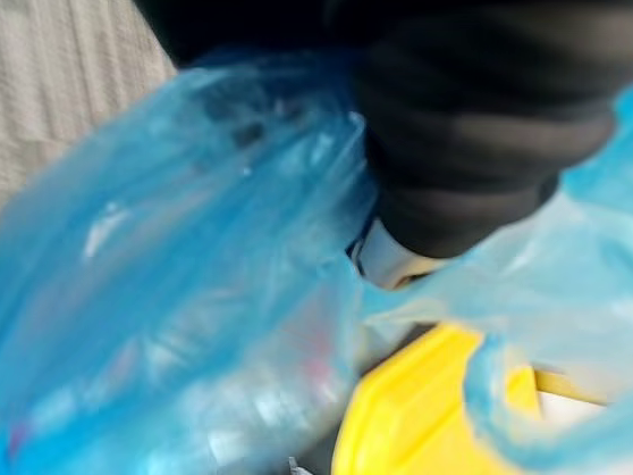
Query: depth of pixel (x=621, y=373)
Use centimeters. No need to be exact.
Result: 10
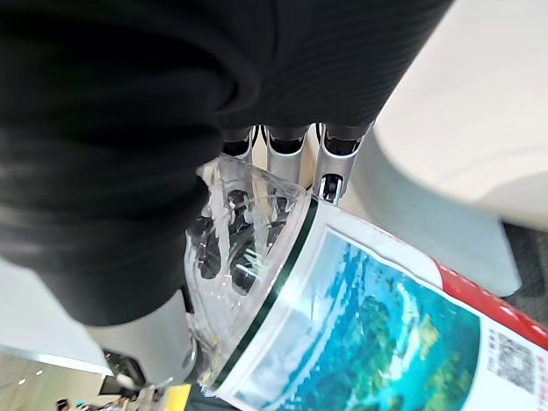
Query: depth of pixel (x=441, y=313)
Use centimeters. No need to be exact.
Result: 9
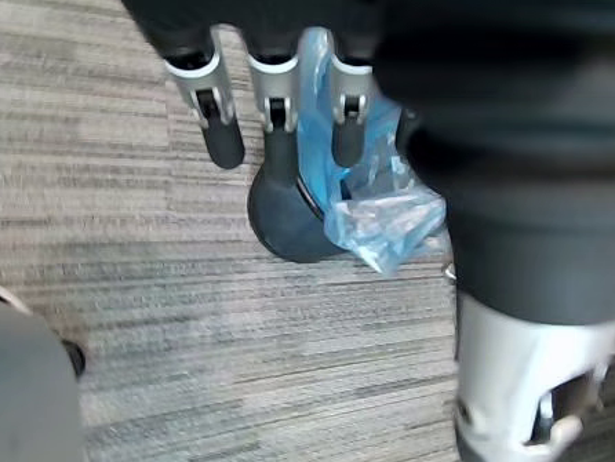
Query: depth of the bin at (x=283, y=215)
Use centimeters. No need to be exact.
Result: 53
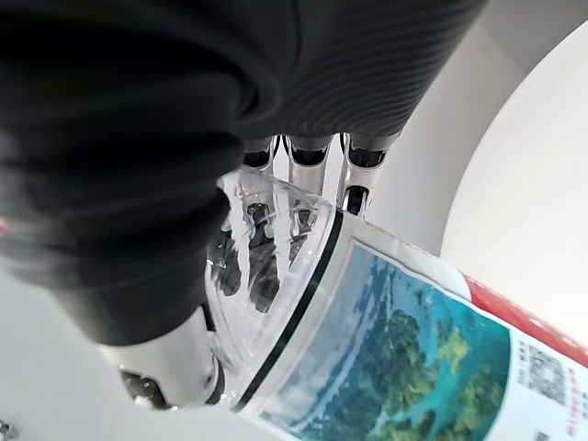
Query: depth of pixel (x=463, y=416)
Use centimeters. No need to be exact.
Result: 8
